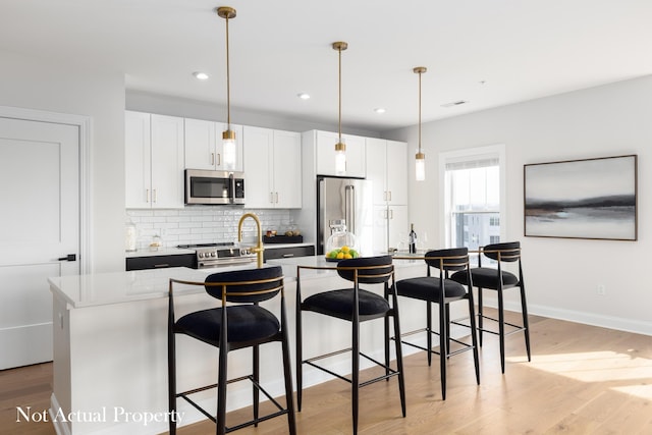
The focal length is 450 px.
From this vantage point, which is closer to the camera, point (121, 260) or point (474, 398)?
point (474, 398)

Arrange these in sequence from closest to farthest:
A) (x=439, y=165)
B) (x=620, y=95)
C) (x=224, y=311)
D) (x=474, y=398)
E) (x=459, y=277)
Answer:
(x=224, y=311) → (x=474, y=398) → (x=459, y=277) → (x=620, y=95) → (x=439, y=165)

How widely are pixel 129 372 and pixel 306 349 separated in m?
1.19

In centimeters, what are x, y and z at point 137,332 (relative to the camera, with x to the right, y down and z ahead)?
(-104, 64, 249)

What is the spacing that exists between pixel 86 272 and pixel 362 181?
345cm

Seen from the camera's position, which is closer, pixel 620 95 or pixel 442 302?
pixel 442 302

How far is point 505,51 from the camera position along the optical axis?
12.1ft

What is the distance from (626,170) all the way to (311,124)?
385 centimetres

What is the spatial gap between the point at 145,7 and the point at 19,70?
5.29 feet

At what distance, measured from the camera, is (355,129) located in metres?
6.89

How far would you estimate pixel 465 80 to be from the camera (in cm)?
451

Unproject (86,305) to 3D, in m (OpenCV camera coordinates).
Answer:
(-1.13, 0.41, 2.12)

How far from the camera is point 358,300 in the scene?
2.60 meters

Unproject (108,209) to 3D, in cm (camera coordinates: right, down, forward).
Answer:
(-198, -7, 412)

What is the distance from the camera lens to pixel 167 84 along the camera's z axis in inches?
178

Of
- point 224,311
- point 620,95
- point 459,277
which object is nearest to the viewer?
point 224,311

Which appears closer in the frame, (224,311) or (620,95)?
(224,311)

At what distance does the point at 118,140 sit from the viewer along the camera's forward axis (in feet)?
13.6

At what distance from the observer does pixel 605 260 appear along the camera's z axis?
15.8ft

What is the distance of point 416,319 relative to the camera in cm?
398

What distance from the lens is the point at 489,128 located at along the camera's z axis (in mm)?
5785

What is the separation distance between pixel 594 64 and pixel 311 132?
314 cm

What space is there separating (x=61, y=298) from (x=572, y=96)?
17.0 ft
